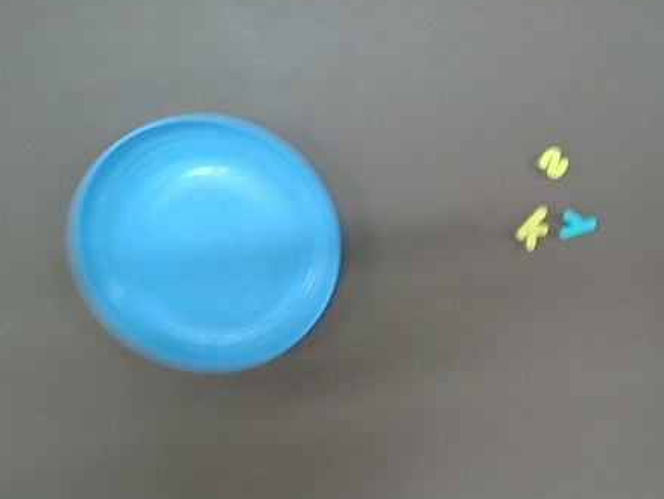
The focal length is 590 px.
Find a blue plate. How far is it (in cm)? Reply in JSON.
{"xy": [204, 232], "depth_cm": 46.9}
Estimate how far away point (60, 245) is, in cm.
45.9
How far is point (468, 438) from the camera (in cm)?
58.2
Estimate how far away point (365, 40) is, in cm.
45.2
